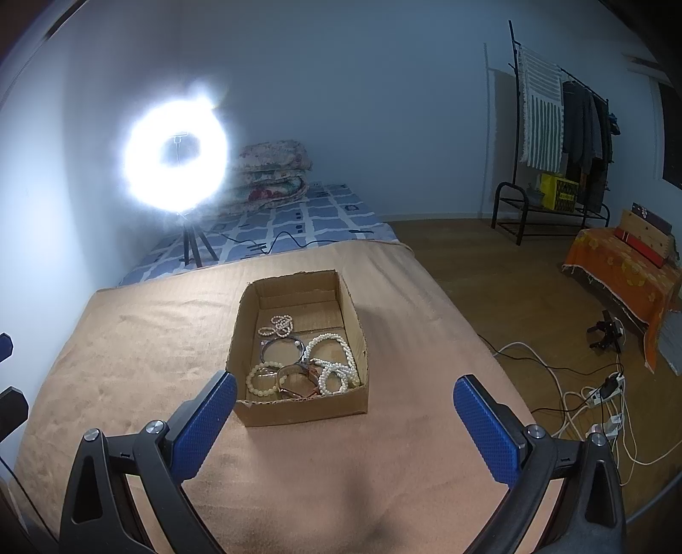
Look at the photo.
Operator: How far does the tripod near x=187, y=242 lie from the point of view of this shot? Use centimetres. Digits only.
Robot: 69.9
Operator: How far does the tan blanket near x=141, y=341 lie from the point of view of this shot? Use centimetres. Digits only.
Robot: 42.9
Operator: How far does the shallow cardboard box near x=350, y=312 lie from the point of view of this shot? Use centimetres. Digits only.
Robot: 39.7
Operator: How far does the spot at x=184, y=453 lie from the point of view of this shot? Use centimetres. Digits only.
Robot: 6.2
